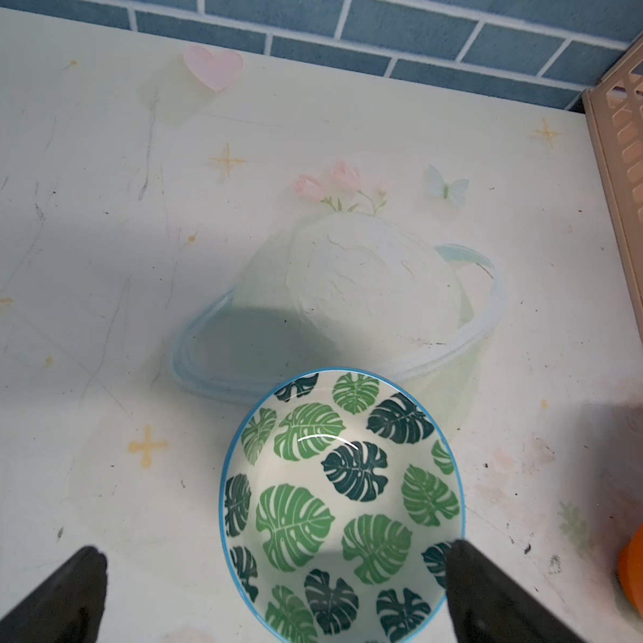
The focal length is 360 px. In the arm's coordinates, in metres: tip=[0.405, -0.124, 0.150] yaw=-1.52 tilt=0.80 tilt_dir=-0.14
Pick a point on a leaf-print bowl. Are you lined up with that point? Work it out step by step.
Leaf-print bowl: pixel (340, 478)
Where the gripper would land if lowered vertically: (242, 506)
Error right in the picture ≈ 0.064 m
Error up in the picture ≈ 0.011 m
Picture right, in the arm's axes = (cos(yaw), sin(yaw)) = (cos(-1.52), sin(-1.52)) = (0.051, -0.999)
Picture up, in the arm's axes = (-sin(yaw), cos(yaw)) = (0.999, 0.051)
Move = error right × picture right + error up × picture up = 0.064 × (0.051, -0.999) + 0.011 × (0.999, 0.051) = (0.014, -0.063) m
Target = tip + move = (0.405, -0.124) + (0.014, -0.063) = (0.419, -0.187) m
Length of the move = √(0.014² + (-0.063)²) = 0.065 m
Lined up (within 0.02 m)? 0.065 ≥ 0.02, so no
